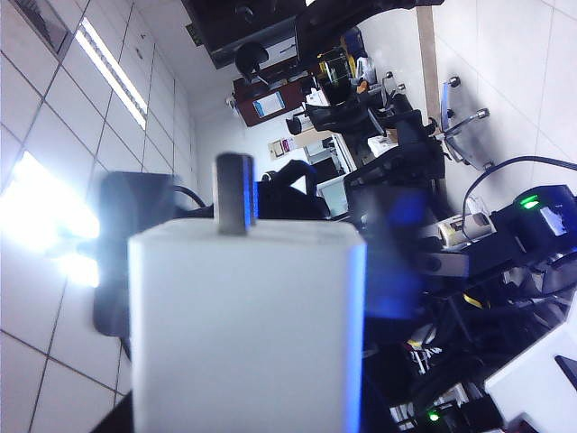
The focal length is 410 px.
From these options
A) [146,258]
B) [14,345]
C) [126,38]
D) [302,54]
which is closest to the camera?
[146,258]

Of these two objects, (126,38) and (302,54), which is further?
(126,38)

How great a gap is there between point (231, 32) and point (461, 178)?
3.881 m

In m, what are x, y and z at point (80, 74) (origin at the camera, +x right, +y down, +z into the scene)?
(-1.861, -1.228, 3.600)

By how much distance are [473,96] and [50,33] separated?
326.1 centimetres

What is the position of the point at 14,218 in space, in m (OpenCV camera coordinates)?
(-1.608, 0.021, 2.374)

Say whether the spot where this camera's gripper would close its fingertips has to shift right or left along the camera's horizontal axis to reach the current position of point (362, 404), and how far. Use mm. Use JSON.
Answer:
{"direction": "right", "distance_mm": 23}

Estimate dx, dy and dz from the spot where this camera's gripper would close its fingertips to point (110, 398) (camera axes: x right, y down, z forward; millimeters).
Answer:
(-1178, 1149, 2573)

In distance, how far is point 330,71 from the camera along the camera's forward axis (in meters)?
5.268

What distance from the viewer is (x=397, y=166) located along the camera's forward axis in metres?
2.827

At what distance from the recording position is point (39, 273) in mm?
2417

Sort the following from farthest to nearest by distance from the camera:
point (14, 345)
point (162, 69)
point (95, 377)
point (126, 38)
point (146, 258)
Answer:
1. point (162, 69)
2. point (126, 38)
3. point (95, 377)
4. point (14, 345)
5. point (146, 258)

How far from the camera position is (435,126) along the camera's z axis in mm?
2774

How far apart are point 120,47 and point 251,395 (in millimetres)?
5229

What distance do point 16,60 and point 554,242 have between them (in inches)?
134.60

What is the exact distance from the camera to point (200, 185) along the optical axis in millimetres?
5463

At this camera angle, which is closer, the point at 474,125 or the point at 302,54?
the point at 302,54

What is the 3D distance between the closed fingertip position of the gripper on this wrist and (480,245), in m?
0.370

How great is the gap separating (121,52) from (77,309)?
3134mm

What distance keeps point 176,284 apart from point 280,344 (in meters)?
0.023

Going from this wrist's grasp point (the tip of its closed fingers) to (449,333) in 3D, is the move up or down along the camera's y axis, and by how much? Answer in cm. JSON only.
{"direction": "down", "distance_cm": 57.5}

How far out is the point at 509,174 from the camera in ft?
7.868

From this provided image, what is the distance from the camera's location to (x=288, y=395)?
3.25 inches

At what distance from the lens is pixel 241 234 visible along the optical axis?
8.4 cm

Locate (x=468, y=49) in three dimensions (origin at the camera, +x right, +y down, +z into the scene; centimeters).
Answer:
(100.4, -95.4, 237.2)

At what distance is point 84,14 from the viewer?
402.0cm

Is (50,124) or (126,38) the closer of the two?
(50,124)
